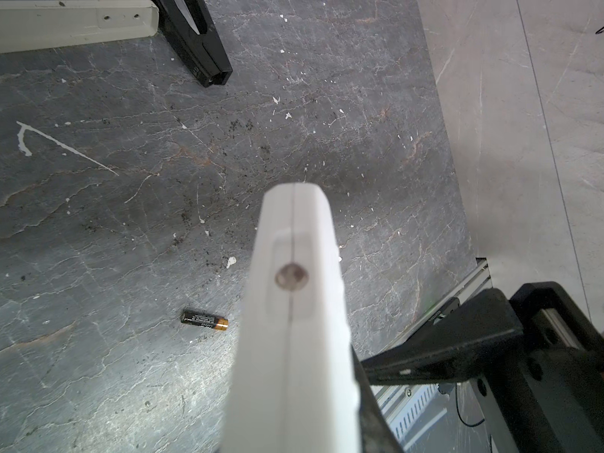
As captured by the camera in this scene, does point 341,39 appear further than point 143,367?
Yes

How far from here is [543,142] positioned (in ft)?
1.77

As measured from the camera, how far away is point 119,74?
0.24 metres

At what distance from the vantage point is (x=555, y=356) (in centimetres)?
9.8

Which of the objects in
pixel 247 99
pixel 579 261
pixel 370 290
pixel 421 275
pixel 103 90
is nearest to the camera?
pixel 103 90

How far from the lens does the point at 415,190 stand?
520mm

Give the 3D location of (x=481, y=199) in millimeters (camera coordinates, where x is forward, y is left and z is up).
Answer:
(658, -480, 68)

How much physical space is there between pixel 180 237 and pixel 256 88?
0.20m

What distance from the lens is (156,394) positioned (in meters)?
0.23

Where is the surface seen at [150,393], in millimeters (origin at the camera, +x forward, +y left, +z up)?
(232, 130, -135)

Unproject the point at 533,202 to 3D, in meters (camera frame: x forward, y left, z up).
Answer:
(0.576, -0.547, 0.054)

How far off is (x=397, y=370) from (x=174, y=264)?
21.4 centimetres

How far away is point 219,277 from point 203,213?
66 mm

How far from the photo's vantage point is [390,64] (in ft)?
1.70

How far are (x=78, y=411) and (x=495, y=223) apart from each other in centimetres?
81.8

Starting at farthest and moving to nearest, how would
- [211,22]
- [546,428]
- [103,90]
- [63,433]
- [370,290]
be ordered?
1. [370,290]
2. [211,22]
3. [103,90]
4. [63,433]
5. [546,428]

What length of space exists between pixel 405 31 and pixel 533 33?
0.877 ft

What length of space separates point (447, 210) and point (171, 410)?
0.61 m

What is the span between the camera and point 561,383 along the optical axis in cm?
9.4

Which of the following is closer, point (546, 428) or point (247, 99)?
point (546, 428)

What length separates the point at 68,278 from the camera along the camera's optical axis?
0.21m

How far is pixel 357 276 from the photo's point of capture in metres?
0.39

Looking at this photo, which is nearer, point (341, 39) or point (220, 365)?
point (220, 365)
